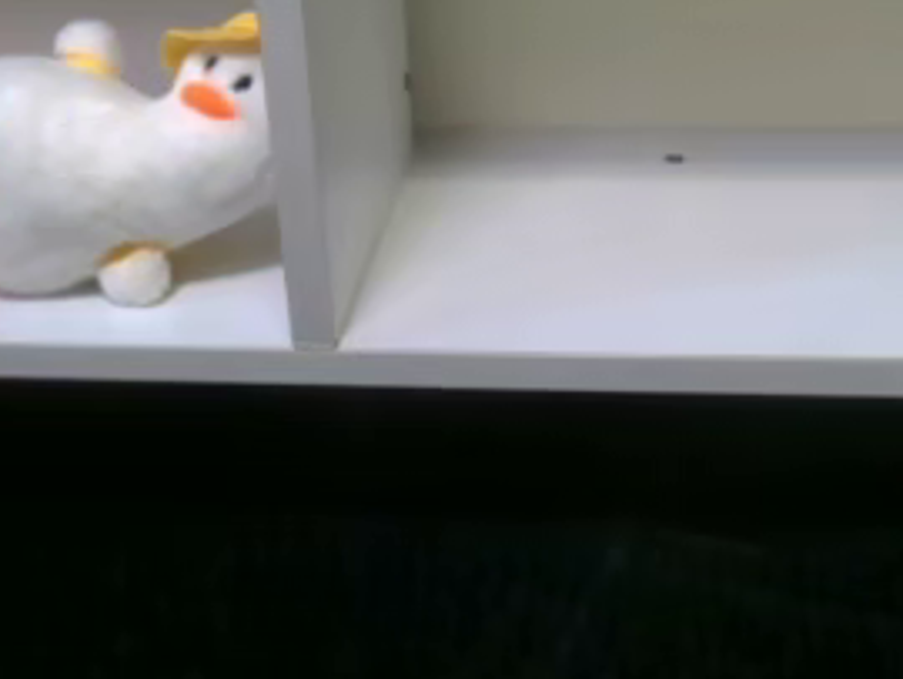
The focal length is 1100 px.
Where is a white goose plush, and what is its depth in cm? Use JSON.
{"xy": [88, 175], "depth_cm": 33.1}
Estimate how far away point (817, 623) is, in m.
0.34
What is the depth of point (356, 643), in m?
0.34
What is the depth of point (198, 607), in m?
0.36
